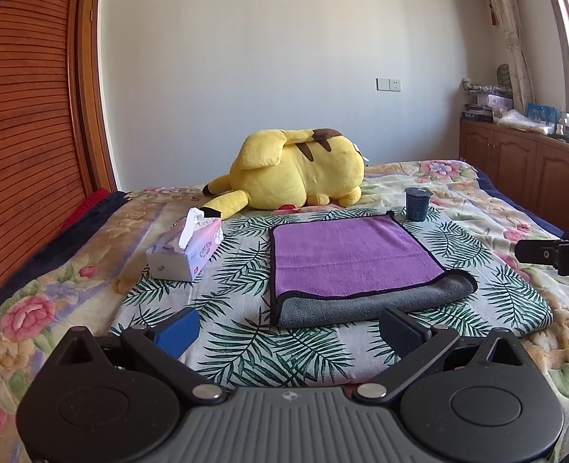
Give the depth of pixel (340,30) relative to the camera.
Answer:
Somewhere near 1.38 metres.
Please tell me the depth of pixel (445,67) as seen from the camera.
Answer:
Its depth is about 1.45 metres.
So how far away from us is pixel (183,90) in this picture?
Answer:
It's 1.51 metres away.
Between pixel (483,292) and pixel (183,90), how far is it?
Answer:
Around 1.79 metres, point to point.
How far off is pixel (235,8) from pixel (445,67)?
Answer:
roughly 1.44 metres
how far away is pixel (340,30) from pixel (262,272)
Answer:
The distance is about 1.66 metres.
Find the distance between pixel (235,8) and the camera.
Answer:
Around 1.30 metres.
